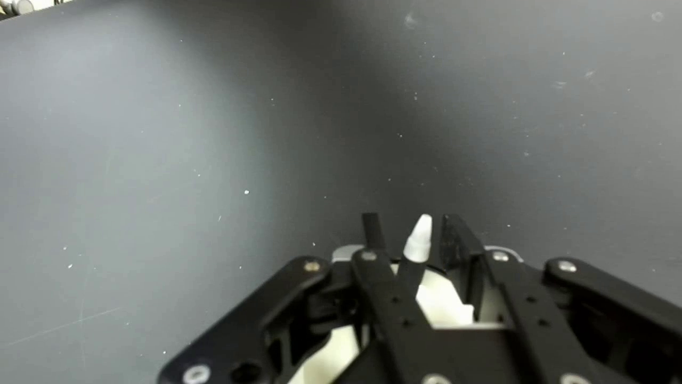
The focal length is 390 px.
Prompt: Need to know if the spot at (390,365) is further from the camera than the spot at (174,67). Write 1 for yes and 0 for no.
Response: 0

Prompt: Judging by depth only, is the spot at (199,320) nearer to the viewer than the spot at (186,366)? Write 1 for yes and 0 for no.
Response: 0

Prompt: Determine the distance from the spot at (371,300) to the spot at (550,187). (in cm) Just the number.
Response: 23.3

Prompt: How far is the spot at (550,187) from me, looking through this camera? (in cm) Just the number.
Response: 28.0

Prompt: Tell me whether the spot at (405,139) is closer to the camera than the spot at (371,300). Write 1 for yes and 0 for no.
Response: 0

Prompt: How far do you reckon the spot at (390,365) is from the spot at (174,67)? (in cm) Just the number.
Response: 29.3

